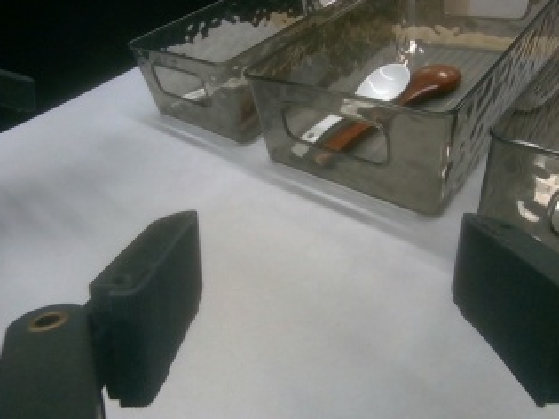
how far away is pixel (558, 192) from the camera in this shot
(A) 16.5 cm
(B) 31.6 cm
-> A
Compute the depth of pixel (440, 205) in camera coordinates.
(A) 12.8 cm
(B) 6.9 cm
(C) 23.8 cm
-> C
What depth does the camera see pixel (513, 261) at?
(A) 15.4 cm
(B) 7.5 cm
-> B
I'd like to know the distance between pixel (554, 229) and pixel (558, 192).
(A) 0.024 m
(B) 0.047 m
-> A
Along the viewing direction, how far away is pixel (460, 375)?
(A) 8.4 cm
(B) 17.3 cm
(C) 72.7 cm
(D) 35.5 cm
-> B
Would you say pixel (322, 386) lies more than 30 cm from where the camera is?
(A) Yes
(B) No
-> B
